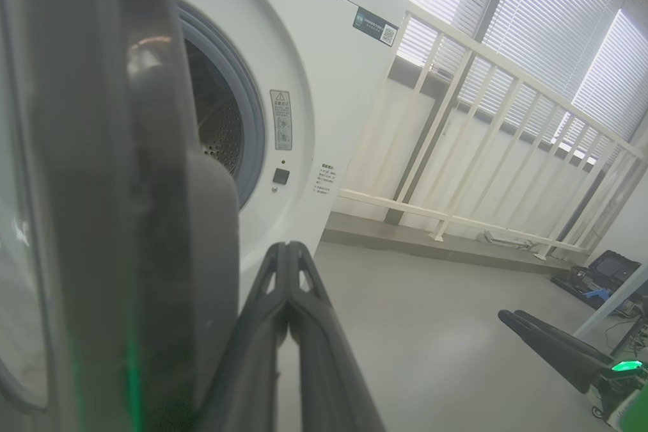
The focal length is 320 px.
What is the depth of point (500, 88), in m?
1.606
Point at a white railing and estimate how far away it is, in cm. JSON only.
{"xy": [529, 218], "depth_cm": 212.5}
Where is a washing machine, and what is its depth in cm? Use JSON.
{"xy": [291, 31], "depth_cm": 37.6}
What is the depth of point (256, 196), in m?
0.476
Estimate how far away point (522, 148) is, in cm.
181.7
